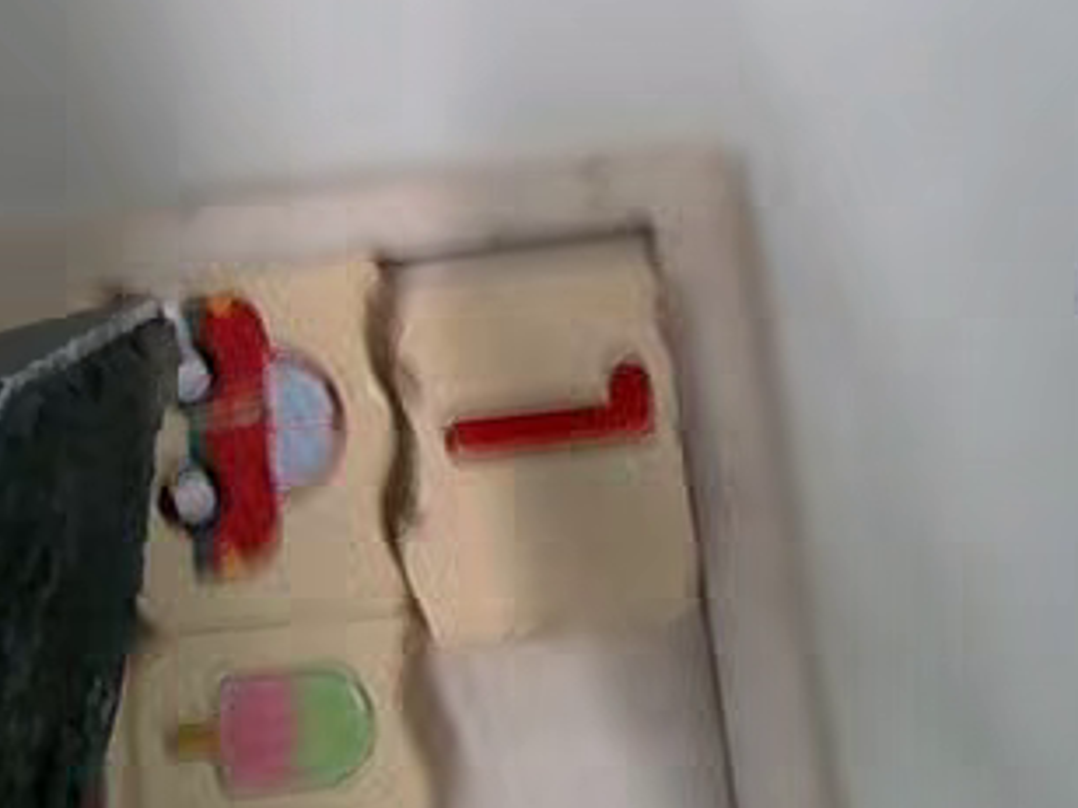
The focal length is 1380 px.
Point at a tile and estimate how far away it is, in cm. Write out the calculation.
Pixel: (551, 522)
Edge pixels: (518, 255), (556, 631)
Apparent size = √((556 − 518)² + (631 − 255)²) = 378 px
Real size ≈ 3.8 cm
Depth = focal length × real size / apparent size = 1380 × 3.8 / 378 = 13.9 cm
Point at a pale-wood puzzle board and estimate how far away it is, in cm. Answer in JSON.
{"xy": [673, 201], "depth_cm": 14.6}
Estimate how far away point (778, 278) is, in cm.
14.4
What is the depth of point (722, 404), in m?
0.139
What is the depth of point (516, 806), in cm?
13.0
